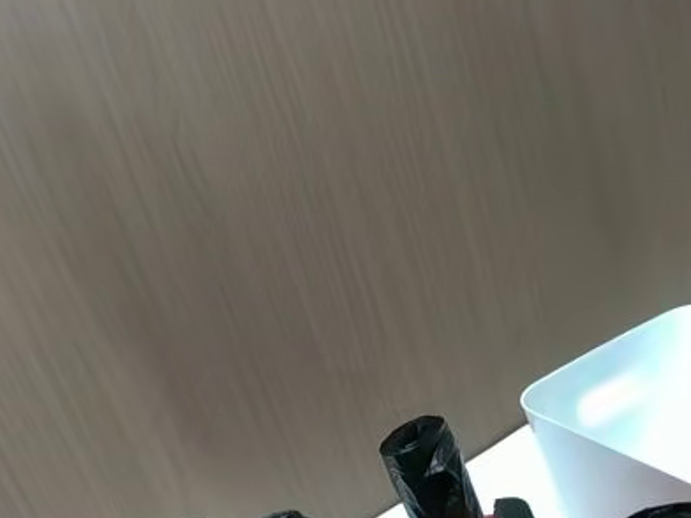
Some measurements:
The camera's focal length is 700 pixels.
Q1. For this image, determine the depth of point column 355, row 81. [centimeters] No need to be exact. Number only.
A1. 58

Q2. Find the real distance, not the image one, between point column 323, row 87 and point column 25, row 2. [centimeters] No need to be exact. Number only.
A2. 22

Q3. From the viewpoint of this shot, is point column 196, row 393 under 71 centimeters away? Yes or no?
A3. Yes.

